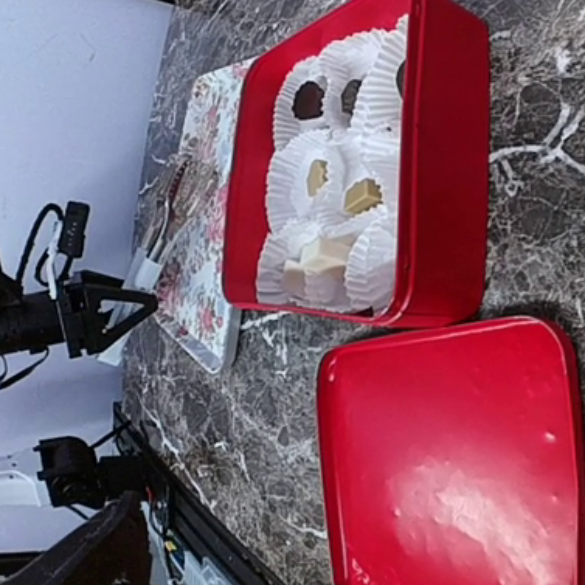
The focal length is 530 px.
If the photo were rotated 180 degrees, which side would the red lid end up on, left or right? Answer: left
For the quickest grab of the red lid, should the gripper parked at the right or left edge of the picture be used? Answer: right
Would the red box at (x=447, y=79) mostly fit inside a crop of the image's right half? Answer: yes
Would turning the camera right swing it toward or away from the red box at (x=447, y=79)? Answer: toward
